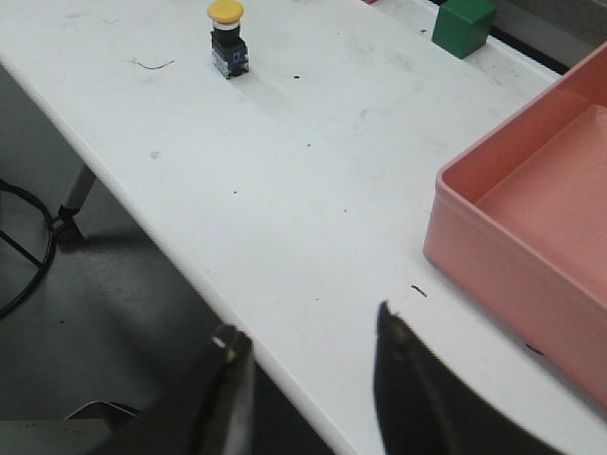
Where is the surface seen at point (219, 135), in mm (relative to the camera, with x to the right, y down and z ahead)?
(-87, -96, 527)

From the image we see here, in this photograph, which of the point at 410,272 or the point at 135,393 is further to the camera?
the point at 135,393

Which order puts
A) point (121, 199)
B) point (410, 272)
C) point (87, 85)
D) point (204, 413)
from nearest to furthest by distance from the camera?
point (204, 413), point (410, 272), point (121, 199), point (87, 85)

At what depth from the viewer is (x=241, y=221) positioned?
466 millimetres

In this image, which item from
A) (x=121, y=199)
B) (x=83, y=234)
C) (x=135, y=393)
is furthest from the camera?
(x=83, y=234)

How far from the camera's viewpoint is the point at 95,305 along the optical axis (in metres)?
1.211

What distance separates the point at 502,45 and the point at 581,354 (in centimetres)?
41.1

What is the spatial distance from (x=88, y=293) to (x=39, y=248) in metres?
0.192

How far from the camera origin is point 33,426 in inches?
26.67

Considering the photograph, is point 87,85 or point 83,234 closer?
point 87,85

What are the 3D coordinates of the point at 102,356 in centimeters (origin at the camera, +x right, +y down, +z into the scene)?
(-44.8, 28.7, 114.4)

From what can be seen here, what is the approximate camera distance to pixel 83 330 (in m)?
1.175

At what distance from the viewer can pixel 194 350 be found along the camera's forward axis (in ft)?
3.794

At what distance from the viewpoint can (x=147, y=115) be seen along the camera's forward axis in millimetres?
539

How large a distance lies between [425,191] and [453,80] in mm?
172

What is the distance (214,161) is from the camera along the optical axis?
506mm

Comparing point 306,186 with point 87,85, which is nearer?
point 306,186

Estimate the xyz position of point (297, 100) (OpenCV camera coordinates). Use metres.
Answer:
(-0.006, -0.141, 0.562)

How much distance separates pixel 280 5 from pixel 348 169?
0.289m

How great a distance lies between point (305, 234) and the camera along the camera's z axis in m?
0.461

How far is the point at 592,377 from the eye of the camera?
1.207 ft

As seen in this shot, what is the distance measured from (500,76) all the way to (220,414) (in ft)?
1.980

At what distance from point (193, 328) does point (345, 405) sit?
2.840ft
